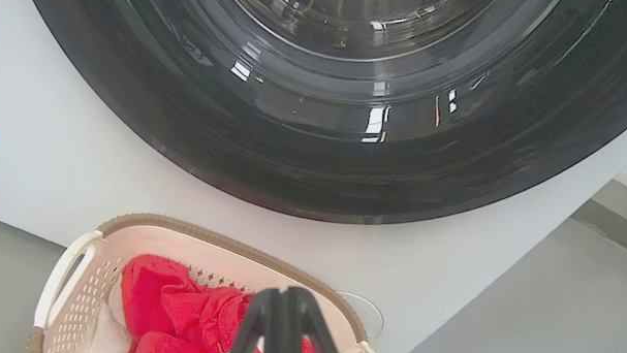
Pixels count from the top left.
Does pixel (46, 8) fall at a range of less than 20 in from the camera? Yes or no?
yes
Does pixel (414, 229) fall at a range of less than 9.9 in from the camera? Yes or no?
no
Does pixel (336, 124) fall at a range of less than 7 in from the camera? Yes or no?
no
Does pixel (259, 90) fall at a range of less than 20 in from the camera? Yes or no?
yes
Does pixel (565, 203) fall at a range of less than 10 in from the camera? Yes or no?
no
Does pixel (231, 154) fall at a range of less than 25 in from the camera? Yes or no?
yes
